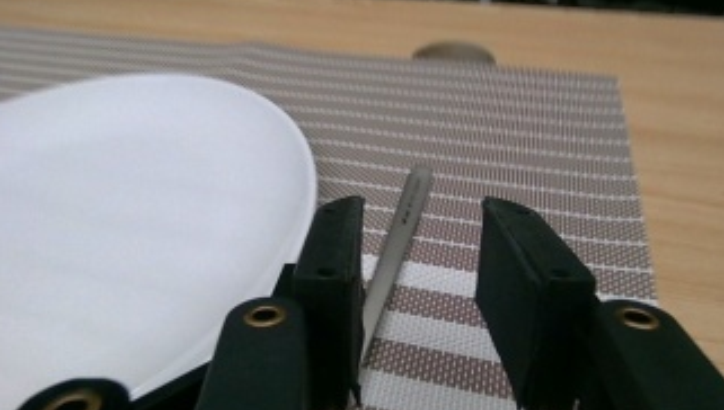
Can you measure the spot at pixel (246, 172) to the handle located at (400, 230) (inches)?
~2.9 inches

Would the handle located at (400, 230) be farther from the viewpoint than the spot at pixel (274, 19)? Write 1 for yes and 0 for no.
0

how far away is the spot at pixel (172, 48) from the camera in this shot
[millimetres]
~324 millimetres

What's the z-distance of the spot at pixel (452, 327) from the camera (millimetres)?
~163 millimetres

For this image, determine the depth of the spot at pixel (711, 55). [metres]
~0.277 metres

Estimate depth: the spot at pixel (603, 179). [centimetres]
~20.8 centimetres

